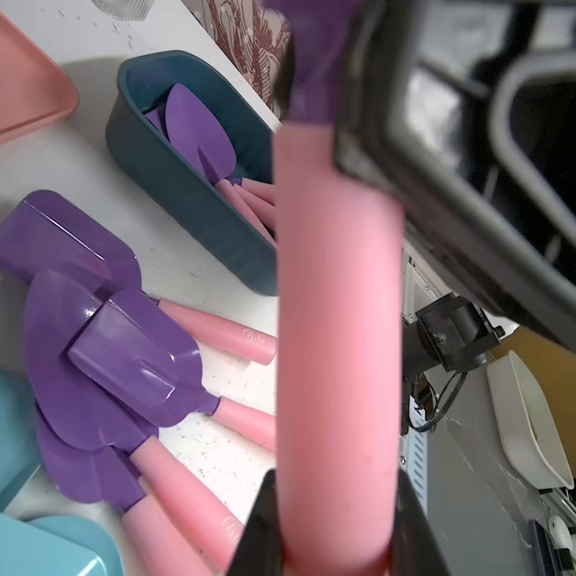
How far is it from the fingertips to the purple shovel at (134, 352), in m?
About 0.190m.
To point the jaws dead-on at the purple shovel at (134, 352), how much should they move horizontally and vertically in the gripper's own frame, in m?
0.134m left and 0.053m down.
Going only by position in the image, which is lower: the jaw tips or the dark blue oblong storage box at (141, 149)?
The jaw tips.
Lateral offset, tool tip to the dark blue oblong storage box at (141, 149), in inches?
6.3in left.
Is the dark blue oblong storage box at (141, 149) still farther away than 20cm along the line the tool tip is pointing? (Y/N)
Y.
